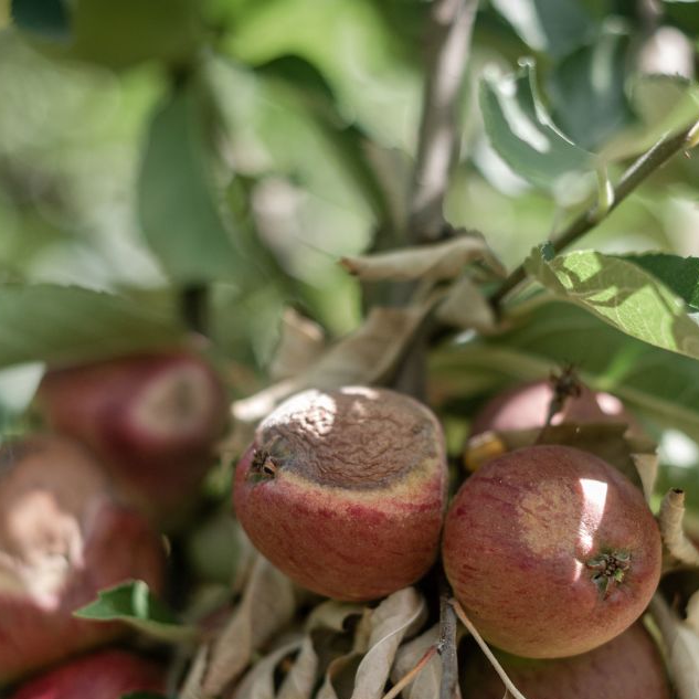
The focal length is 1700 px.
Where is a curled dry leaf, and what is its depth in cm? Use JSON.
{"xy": [335, 368], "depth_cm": 44.3}
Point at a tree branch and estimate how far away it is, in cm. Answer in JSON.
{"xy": [644, 162], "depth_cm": 39.2}
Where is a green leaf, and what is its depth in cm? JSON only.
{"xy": [8, 341], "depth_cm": 49.9}
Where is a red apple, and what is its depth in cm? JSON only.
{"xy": [29, 559], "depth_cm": 45.8}
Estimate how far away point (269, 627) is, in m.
0.426
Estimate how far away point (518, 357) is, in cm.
46.2
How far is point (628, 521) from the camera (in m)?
0.382
